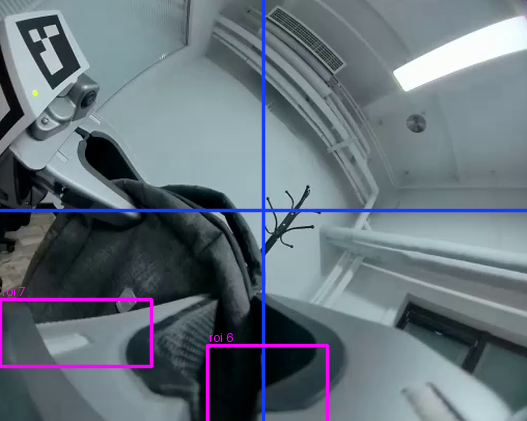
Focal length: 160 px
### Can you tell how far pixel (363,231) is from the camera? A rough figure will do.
1.6 m

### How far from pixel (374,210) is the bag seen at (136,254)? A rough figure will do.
2.6 m

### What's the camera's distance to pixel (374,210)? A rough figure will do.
2.0 m

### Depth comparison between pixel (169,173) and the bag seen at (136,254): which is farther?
Pixel (169,173)

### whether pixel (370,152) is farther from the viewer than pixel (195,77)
Yes

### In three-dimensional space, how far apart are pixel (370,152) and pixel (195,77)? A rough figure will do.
2.3 m

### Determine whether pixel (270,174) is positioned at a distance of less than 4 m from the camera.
Yes

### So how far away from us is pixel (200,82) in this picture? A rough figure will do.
1.4 m

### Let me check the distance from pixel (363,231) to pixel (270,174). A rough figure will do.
1.2 m

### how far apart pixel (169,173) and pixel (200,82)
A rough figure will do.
1.2 m

